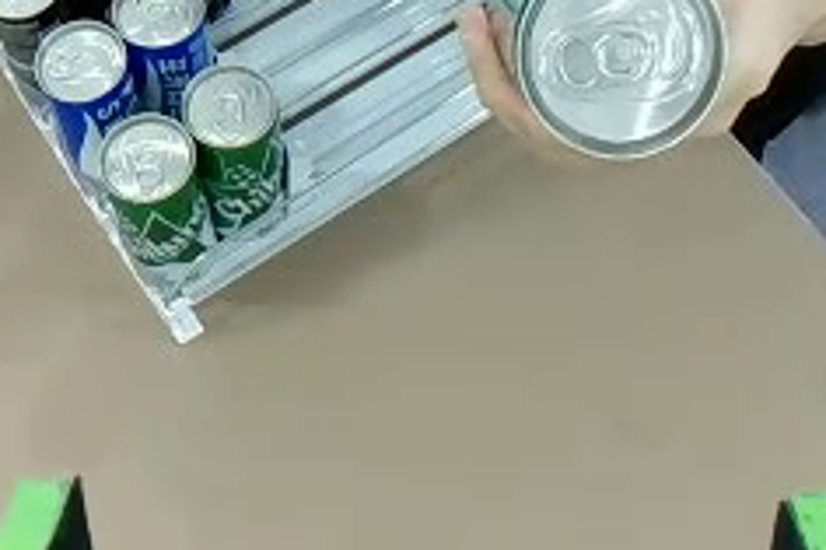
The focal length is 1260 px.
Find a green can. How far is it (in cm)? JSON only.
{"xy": [148, 162], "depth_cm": 64.9}
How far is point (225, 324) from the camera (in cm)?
75.7
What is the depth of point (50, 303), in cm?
75.9
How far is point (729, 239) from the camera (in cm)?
79.4
